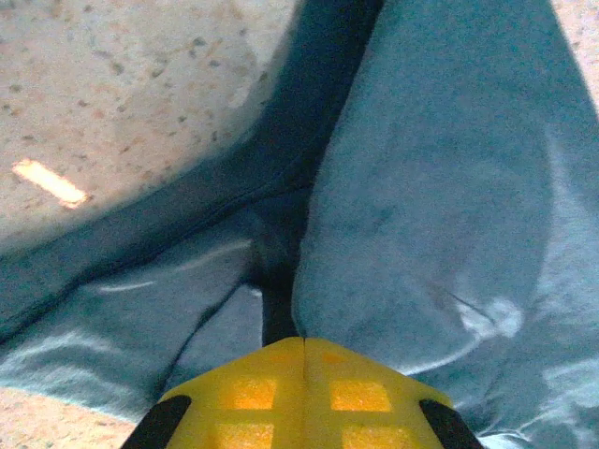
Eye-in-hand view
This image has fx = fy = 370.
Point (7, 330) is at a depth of 118 millimetres.
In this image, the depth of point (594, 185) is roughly 164 millimetres.
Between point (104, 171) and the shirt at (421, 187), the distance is 113 millimetres.
